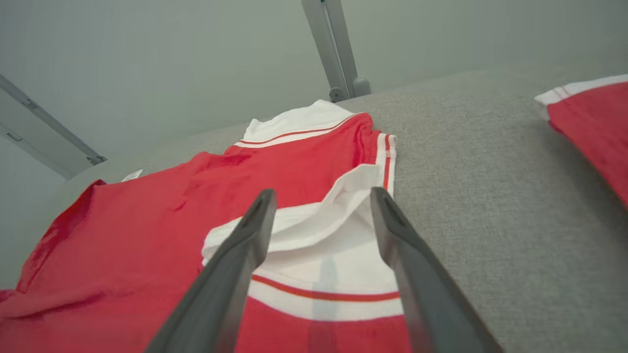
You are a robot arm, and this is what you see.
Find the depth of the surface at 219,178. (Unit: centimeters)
About 26.4 centimeters.
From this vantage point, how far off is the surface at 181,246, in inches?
About 8.6 inches.
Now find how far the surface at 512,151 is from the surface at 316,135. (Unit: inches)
About 6.6 inches.
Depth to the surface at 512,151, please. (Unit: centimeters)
About 17.5 centimeters.
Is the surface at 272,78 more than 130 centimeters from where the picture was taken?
No.
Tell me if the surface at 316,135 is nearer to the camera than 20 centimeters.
No.
